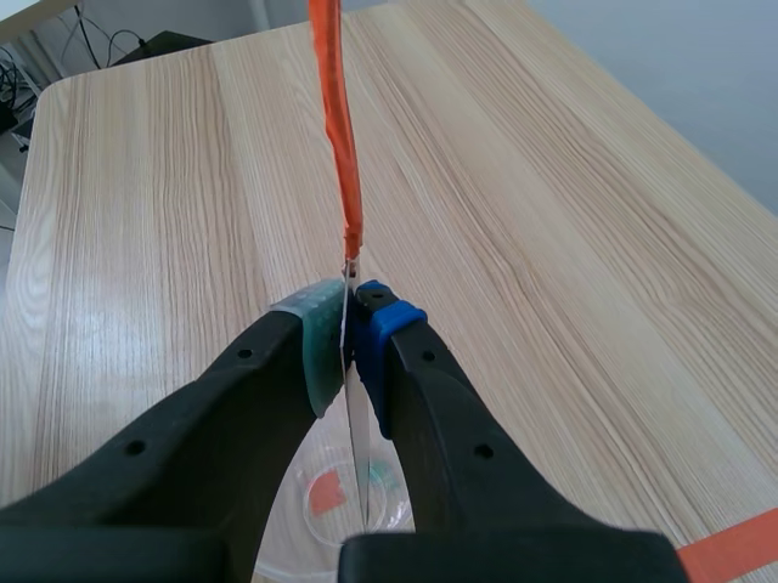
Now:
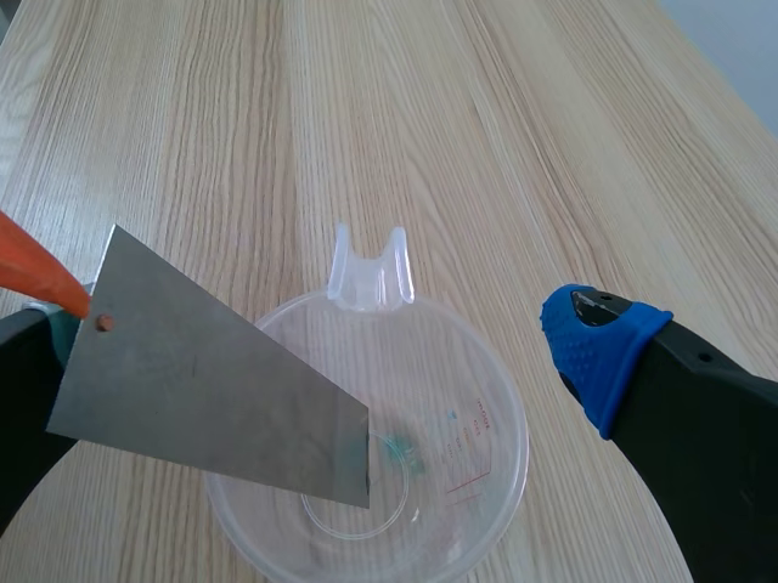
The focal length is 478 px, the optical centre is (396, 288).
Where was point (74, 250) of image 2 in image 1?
[106, 375]
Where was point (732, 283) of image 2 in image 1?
[637, 269]
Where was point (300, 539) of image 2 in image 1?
[312, 557]
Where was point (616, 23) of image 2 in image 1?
[514, 54]
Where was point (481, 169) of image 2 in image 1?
[412, 223]
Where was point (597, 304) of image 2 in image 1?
on the gripper
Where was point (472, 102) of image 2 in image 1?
[397, 165]
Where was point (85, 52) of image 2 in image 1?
[81, 208]
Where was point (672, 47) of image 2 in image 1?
[567, 63]
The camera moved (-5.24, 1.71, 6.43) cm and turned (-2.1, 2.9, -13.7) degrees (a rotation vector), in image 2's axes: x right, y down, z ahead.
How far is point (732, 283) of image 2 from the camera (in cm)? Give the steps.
In image 1: (637, 269)
Lens distortion: small
With the camera's turn undone = (637, 269) rotated by (2.1, -2.9, 13.7) degrees = (607, 306)
Shift in x = 607 − 732 = -125 px
Pixels from centre = 607 − 396 = 211 px
Depth = (focal length × move right − pixels from centre × move ahead) / shift = (478 × (-5.24) − 211 × 6.43) / (-125) = (-2504.72 − 1356.73) / (-125) = -3861.45 / (-125) = 30.9 cm
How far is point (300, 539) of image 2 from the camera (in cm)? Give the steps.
In image 1: (312, 557)
Lens distortion: small
With the camera's turn undone = (312, 557) rotated by (2.1, -2.9, 13.7) degrees = (230, 508)
Shift in x = 230 − 300 = -70 px
Pixels from centre = 230 − 396 = -166 px
Depth = (focal length × move right − pixels from centre × move ahead) / shift = (478 × (-5.24) − (-166) × 6.43) / (-70) = (-2504.72 − (-1067.38)) / (-70) = -1437.34 / (-70) = 20.5 cm
